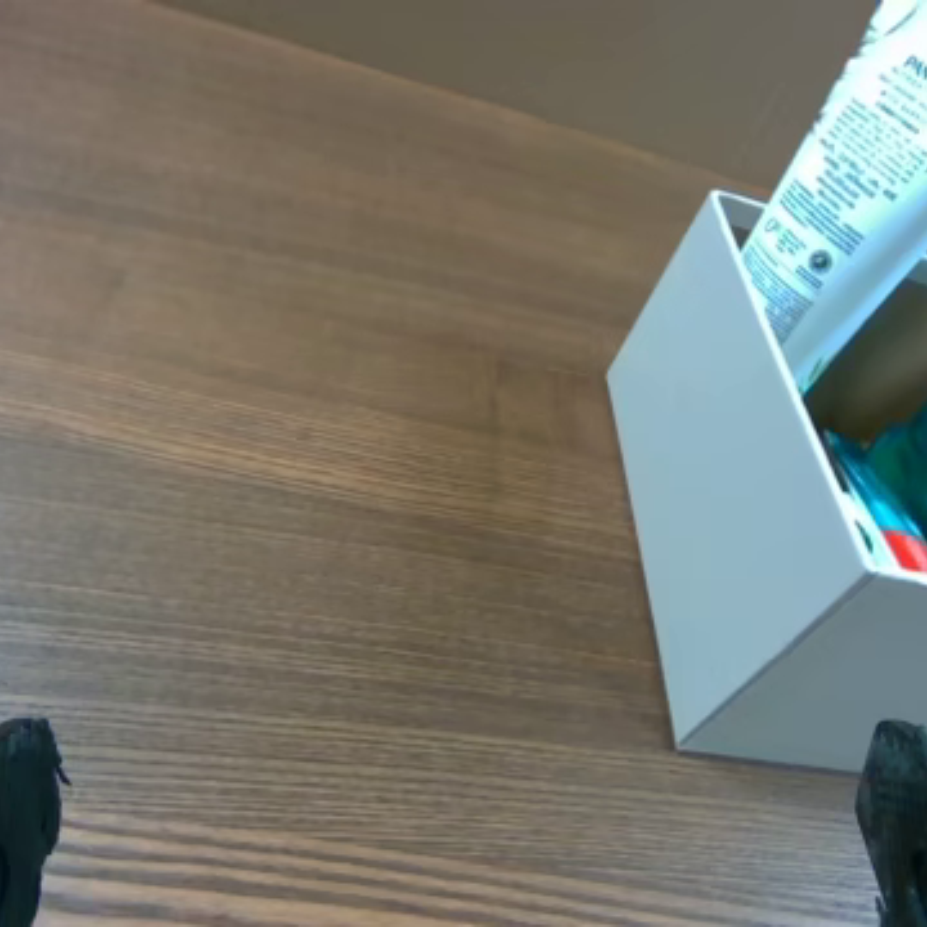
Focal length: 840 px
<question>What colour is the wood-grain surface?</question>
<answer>The wood-grain surface is brown.</answer>
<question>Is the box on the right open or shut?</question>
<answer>Open at the top</answer>
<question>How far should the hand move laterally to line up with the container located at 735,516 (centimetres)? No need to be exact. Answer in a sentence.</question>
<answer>Measured left/right from the fingertips, the container located at 735,516 sits 8 centimetres to the right.</answer>
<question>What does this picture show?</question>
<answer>A light-coloured open box holding a white printed bottle or tube and some other items stands on a brown wood-grain surface, with dark gripper tips at the lower edges.</answer>
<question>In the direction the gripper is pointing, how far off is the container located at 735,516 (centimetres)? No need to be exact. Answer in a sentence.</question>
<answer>The remaining forward travel before the fingers are even with the container located at 735,516 is 15 centimetres.</answer>
